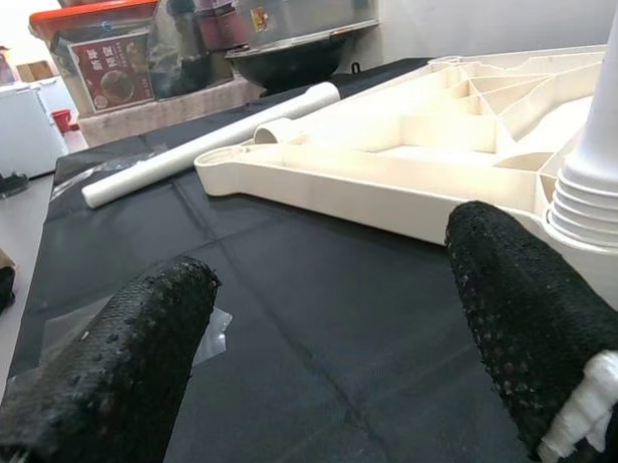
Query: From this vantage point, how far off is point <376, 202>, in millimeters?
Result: 290
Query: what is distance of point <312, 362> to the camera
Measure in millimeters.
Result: 205
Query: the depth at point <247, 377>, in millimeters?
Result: 205
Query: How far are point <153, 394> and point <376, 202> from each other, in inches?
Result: 9.4
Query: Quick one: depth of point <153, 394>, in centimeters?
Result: 6.7
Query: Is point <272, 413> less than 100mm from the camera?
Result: no
